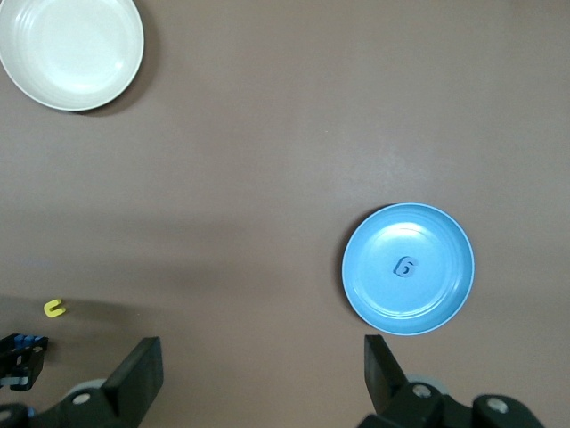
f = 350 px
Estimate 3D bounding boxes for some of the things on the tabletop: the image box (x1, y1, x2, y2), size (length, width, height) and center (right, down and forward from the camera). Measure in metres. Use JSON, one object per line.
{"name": "blue plate", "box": [342, 203, 475, 335], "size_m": [0.192, 0.191, 0.021], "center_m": [0.183, 0.082, 0.517]}

